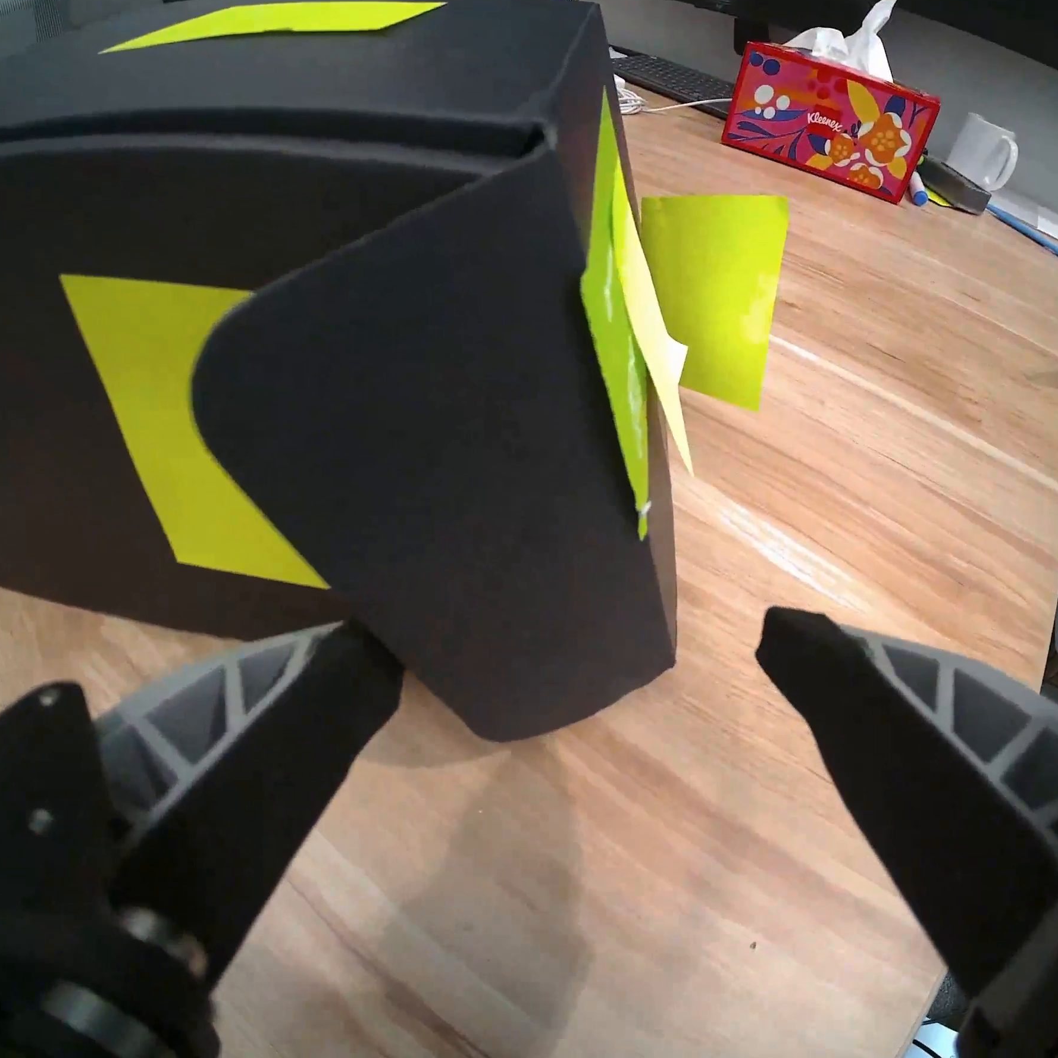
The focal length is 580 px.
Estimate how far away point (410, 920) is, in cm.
13.1
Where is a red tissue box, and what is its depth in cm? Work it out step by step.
Location: (832, 121)
Edge pixels: (810, 171), (846, 68)
Size in the image = sqrt((846 - 810)^2 + (171 - 68)^2) = 109 px
Actual size ≈ 11.8 cm
Depth = focal length * actual size / size in the image = 580 * 11.8 / 109 = 62.8 cm
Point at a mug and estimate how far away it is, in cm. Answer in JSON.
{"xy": [985, 150], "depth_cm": 73.9}
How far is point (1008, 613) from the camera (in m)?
0.231
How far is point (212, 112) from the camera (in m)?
0.067
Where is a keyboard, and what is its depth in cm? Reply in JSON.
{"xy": [684, 84], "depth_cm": 87.3}
